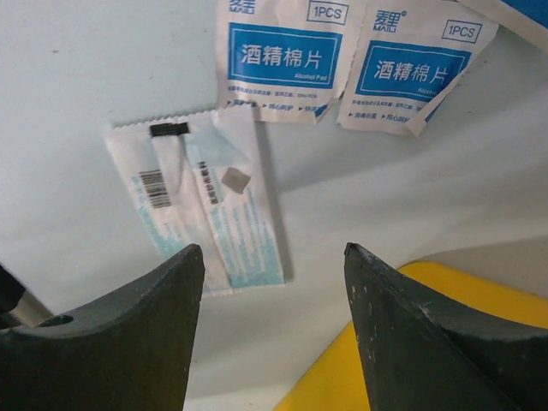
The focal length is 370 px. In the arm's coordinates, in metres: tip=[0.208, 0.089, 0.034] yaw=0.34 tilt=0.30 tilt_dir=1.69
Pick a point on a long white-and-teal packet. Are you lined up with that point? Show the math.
Long white-and-teal packet: at (194, 201)
Going straight down, the gripper lands at: (269, 211)
Gap right in the picture ≈ -0.034 m
Gap up in the picture ≈ 0.007 m
Picture right, in the arm's axes = (cos(yaw), sin(yaw)) = (cos(0.34), sin(0.34)) = (0.943, 0.333)
Picture up, in the arm's axes = (-sin(yaw), cos(yaw)) = (-0.333, 0.943)
Move = gap right · picture right + gap up · picture up = -0.034 · (0.943, 0.333) + 0.007 · (-0.333, 0.943) = (-0.034, -0.005) m
Goal = tip + move = (0.208, 0.089) + (-0.034, -0.005) = (0.174, 0.084) m
Distance to move = √((-0.034)² + (-0.005)²) = 0.034 m
Lined up (within 0.02 m)? 0.034 ≥ 0.02, so no
